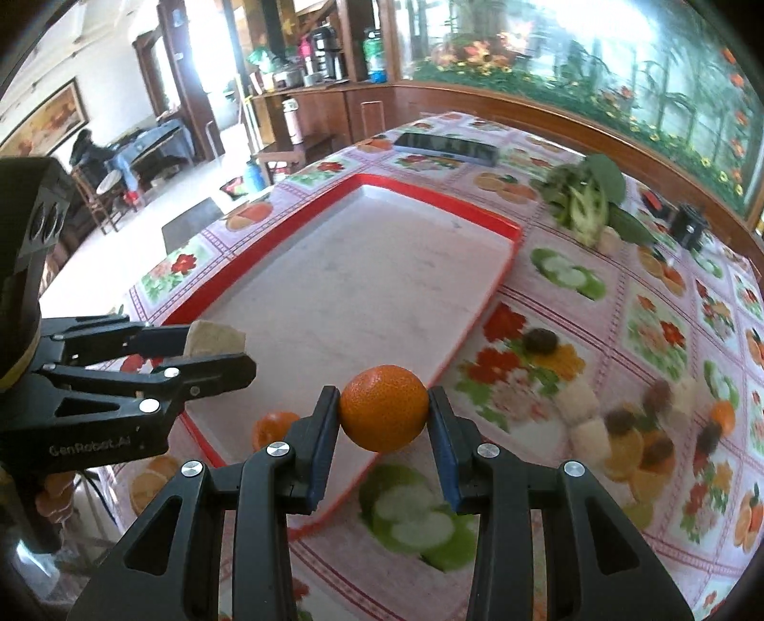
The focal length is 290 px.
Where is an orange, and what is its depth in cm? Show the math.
Pixel: (386, 401)
Edges: (347, 435), (420, 381)
Apparent size = √((420 - 347)² + (435 - 381)²) = 91 px
True size ≈ 3.4 cm
Depth = focal length · true size / apparent size = 290 · 3.4 / 91 = 10.8 cm
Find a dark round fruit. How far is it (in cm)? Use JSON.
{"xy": [539, 339], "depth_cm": 18.5}
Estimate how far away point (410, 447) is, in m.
0.166
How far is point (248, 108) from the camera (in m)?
1.478
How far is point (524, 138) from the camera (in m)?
0.437
